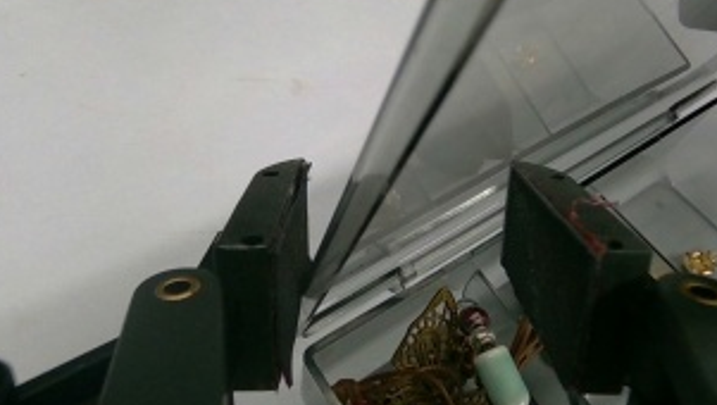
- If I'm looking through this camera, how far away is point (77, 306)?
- approximately 162 millimetres
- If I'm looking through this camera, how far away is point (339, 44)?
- approximately 243 millimetres
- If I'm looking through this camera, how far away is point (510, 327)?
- approximately 164 millimetres
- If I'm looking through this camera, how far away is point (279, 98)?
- approximately 219 millimetres
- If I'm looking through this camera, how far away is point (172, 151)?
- approximately 197 millimetres
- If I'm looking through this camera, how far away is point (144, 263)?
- approximately 172 millimetres
